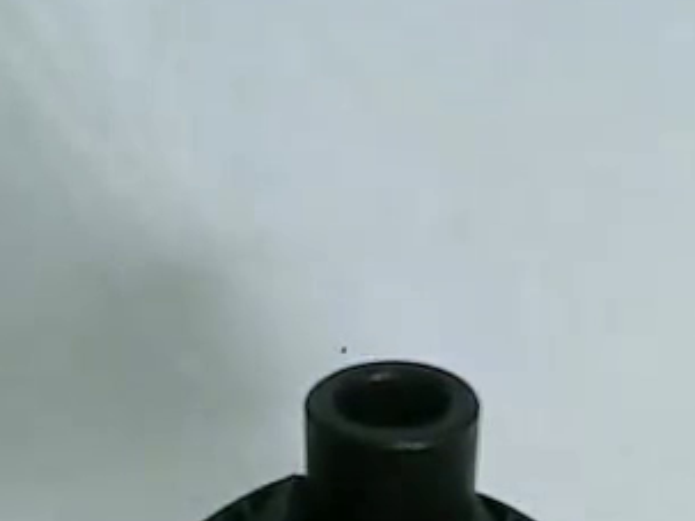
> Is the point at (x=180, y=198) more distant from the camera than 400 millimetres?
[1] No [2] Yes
[1] No
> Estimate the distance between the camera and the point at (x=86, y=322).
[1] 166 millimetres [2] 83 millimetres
[1] 166 millimetres
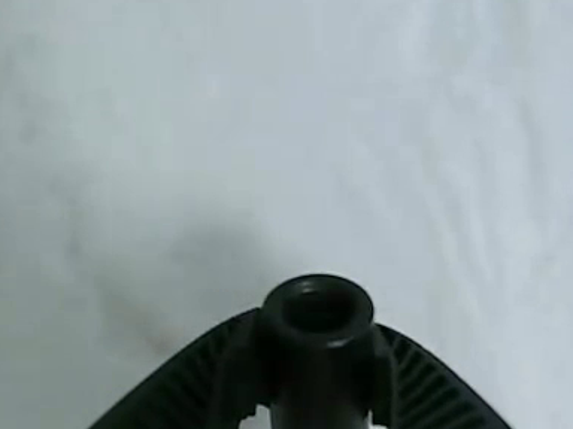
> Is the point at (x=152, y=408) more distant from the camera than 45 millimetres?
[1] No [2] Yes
[2] Yes
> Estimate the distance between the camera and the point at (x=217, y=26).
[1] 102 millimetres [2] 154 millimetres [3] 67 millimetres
[2] 154 millimetres
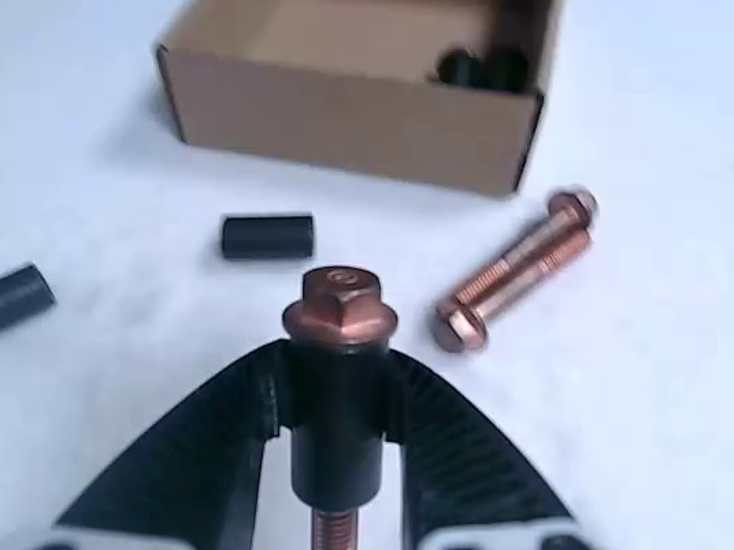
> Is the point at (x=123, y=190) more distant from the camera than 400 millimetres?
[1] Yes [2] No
[2] No
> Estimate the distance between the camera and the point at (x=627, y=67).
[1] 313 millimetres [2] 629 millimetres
[1] 313 millimetres
